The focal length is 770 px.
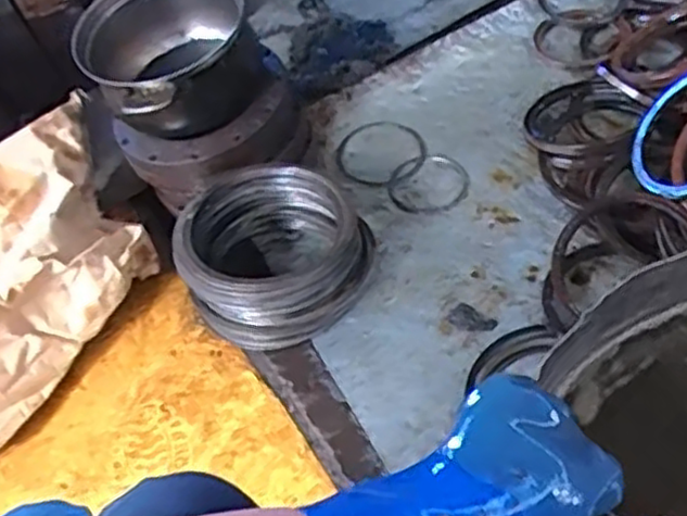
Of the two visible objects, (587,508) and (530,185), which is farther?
(530,185)

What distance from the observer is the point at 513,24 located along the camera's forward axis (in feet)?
4.478

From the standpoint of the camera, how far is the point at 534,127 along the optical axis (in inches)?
46.09

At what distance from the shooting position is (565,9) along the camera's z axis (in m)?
1.385

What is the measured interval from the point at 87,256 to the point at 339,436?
1.379ft

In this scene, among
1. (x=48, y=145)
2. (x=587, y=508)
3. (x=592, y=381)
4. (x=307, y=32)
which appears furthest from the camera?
(x=307, y=32)

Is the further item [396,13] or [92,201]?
[396,13]

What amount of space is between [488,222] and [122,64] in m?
0.641

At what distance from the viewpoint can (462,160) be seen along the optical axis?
1.209m

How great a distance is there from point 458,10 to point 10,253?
93.0 cm

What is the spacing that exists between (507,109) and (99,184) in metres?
0.751

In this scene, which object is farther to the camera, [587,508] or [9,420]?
[9,420]

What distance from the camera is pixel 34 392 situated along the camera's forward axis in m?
1.075

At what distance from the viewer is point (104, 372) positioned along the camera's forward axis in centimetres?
112.7

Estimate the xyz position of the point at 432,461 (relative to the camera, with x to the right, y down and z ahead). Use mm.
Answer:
(54, 121, 458)

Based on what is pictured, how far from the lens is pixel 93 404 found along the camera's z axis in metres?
1.101

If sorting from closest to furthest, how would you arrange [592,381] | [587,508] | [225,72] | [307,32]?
[587,508] → [592,381] → [225,72] → [307,32]

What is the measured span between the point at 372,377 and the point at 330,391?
0.056 metres

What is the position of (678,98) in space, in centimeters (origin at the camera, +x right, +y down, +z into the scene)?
(47.0, -22.4, 103.6)

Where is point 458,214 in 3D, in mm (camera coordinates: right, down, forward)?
(173, -65, 1140)

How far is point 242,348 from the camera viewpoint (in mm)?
1024

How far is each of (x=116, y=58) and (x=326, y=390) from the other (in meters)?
0.652

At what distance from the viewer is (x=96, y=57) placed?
122.8 centimetres
